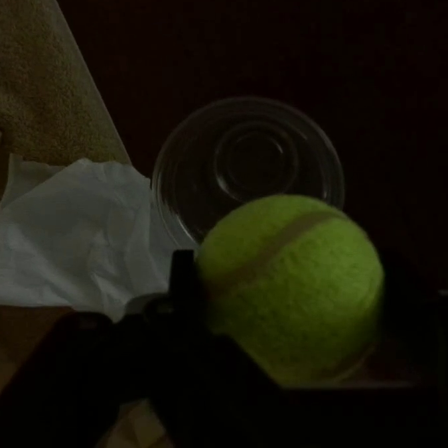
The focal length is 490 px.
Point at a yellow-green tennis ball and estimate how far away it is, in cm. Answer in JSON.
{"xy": [289, 267], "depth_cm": 13.7}
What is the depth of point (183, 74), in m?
0.339
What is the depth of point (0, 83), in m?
0.352
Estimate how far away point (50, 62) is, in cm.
34.5
